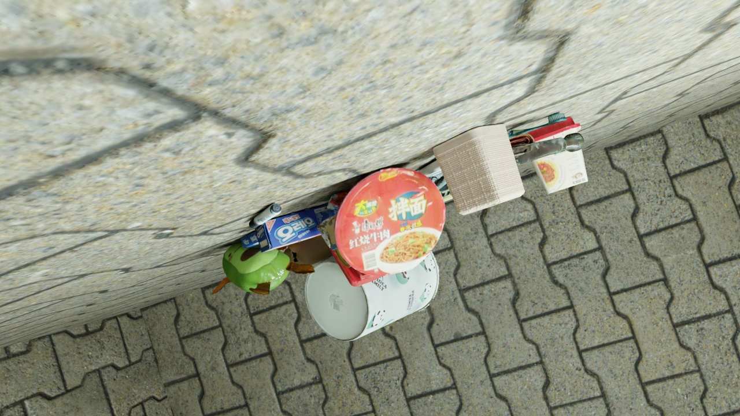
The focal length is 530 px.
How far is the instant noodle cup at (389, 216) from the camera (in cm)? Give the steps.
Opposite edges: (334, 222), (445, 222)
Real size across the line of sight: about 18.4 cm
Size in pixels = 445 - 334 = 111 px
Depth = focal length * real size / size in pixels = 530 * 18.4 / 111 = 87.9 cm
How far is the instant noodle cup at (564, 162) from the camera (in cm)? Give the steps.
Opposite edges: (553, 123), (562, 189)
Real size across the line of sight: about 12.9 cm
Size in pixels = sqrt((562 - 553)^2 + (189 - 123)^2) = 67 px
Depth = focal length * real size / size in pixels = 530 * 12.9 / 67 = 102.0 cm
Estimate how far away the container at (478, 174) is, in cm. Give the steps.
Opposite edges: (467, 130), (493, 206)
Real size across the line of sight: about 11.9 cm
Size in pixels = sqrt((493 - 467)^2 + (206 - 130)^2) = 80 px
Depth = focal length * real size / size in pixels = 530 * 11.9 / 80 = 78.8 cm
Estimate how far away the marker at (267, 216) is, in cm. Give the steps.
Opposite edges: (249, 225), (280, 206)
Real size across the line of sight: about 6.0 cm
Size in pixels = sqrt((280 - 249)^2 + (225 - 206)^2) = 36 px
Depth = focal length * real size / size in pixels = 530 * 6.0 / 36 = 88.3 cm
